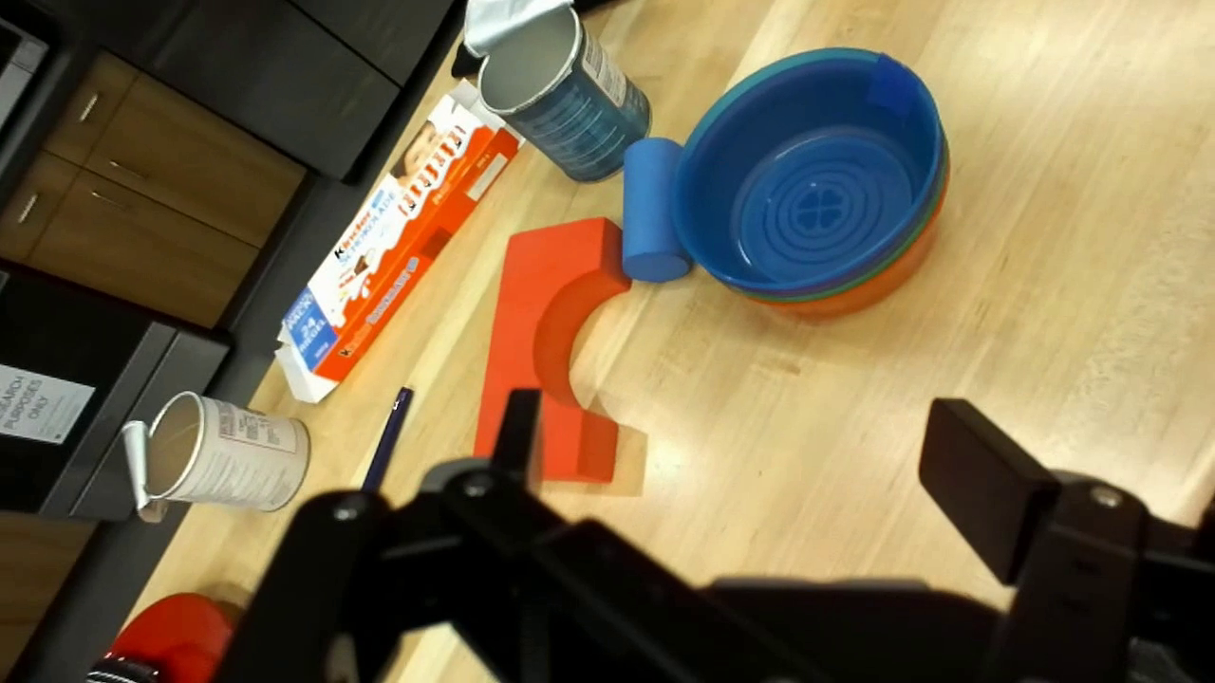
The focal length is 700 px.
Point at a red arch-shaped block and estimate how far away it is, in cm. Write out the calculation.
Position in the image: (521, 312)
Edge pixels: (543, 476), (566, 223)
Size in pixels = sqrt((566 - 543)**2 + (476 - 223)**2) = 254 px
Actual size ~ 15.8 cm
Distance from the camera = focal length * actual size / size in pixels = 700 * 15.8 / 254 = 43.5 cm
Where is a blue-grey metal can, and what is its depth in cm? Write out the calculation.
Position in the image: (589, 118)
Edge pixels: (502, 120), (598, 44)
Size in pixels = sqrt((598 - 502)**2 + (120 - 44)**2) = 122 px
Actual size ~ 7.2 cm
Distance from the camera = focal length * actual size / size in pixels = 700 * 7.2 / 122 = 41.3 cm
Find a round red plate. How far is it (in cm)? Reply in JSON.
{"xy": [171, 632], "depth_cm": 57.3}
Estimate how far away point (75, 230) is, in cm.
224.3
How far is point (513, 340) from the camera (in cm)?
43.2
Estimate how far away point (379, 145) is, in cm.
273.0
